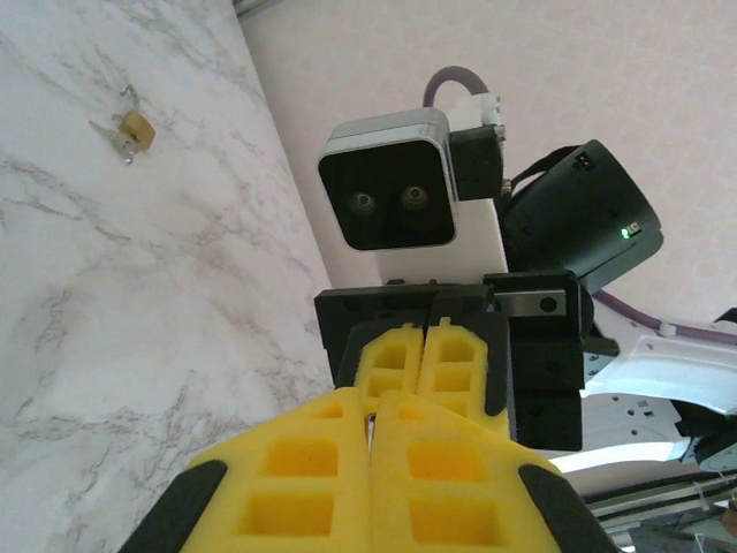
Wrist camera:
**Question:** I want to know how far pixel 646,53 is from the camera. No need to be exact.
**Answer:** I'd say 70 cm.

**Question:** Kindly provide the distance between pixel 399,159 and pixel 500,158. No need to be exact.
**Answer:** It's about 3 cm.

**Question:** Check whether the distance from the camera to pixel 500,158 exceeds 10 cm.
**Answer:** yes

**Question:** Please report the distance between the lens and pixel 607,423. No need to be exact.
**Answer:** 41 cm or so.

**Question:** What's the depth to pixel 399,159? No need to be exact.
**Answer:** Around 14 cm.

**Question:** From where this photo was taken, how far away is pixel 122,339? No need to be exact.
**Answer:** 27 cm or so.

